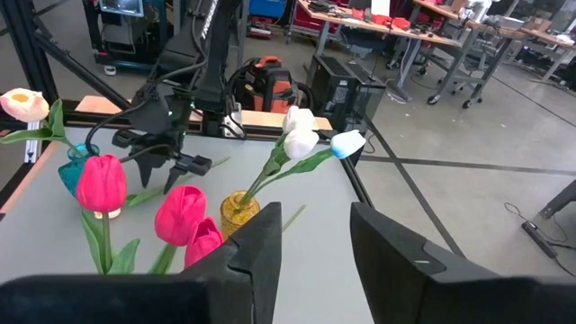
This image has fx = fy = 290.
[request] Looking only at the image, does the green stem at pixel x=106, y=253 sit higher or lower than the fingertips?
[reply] The green stem at pixel x=106, y=253 is lower in the image.
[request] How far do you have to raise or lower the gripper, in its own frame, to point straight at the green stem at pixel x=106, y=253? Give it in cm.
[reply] The up/down move of the end effector in its own frame that lines it up with the green stem at pixel x=106, y=253 is 10 centimeters down.
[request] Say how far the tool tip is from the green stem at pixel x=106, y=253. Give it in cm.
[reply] Close to 22 centimeters.
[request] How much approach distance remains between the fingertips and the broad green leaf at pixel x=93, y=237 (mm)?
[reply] 104 millimeters more.
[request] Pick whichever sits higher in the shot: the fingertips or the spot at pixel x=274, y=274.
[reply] In the shot, the fingertips appear higher than the spot at pixel x=274, y=274.
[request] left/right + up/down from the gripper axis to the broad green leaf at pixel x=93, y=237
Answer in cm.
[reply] Move the gripper 17 centimeters to the left and 8 centimeters down.
